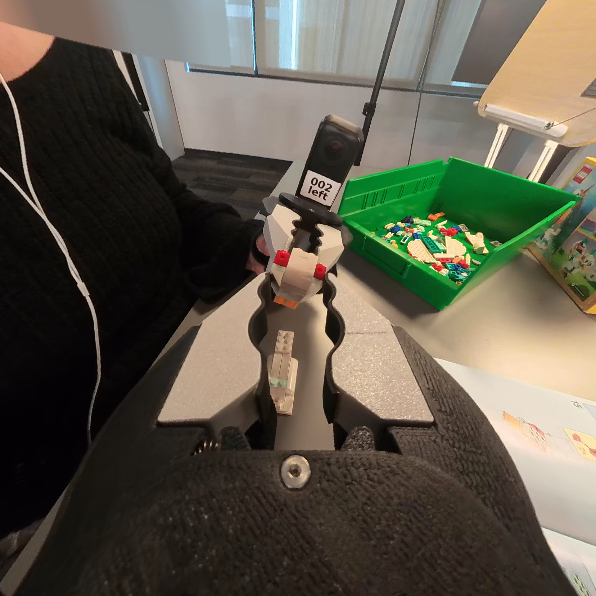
viewer distance to pixel [372, 274] (cm)	37.4
far object pixel [69, 190] vs pixel [322, 81]	pixel [322, 81]
range to pixel [124, 262] (cm)	22.0
